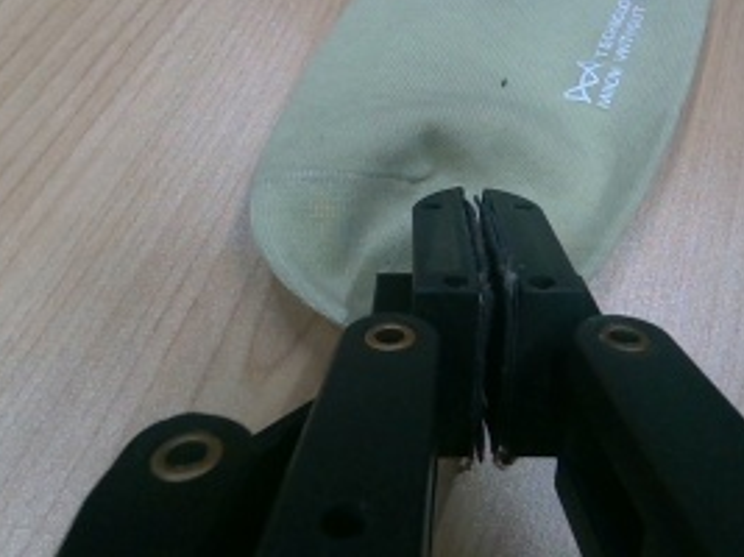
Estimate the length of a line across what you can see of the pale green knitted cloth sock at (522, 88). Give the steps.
True size ~ 7.7 cm
Edge pixels: (351, 3), (658, 156)
Size in pixels = sqrt((658 - 351)**2 + (156 - 3)**2) = 343 px
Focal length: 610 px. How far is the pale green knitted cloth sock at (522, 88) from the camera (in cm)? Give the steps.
Depth = focal length * true size / size in pixels = 610 * 7.7 / 343 = 13.7 cm
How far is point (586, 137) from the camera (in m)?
0.12
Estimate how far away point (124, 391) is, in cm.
10.1
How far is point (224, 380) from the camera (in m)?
0.10
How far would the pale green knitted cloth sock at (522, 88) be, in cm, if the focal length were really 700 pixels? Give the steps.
Depth = focal length * true size / size in pixels = 700 * 7.7 / 343 = 15.7 cm
